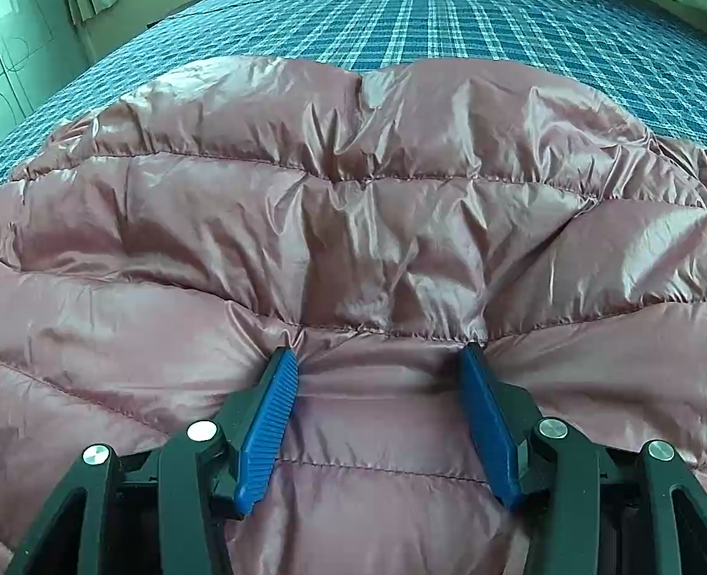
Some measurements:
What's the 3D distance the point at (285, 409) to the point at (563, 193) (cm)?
About 13.6 centimetres.
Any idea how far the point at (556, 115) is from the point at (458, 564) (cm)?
About 18.7 centimetres.
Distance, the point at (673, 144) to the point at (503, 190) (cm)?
About 16.5 centimetres.
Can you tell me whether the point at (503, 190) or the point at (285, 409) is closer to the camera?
The point at (285, 409).
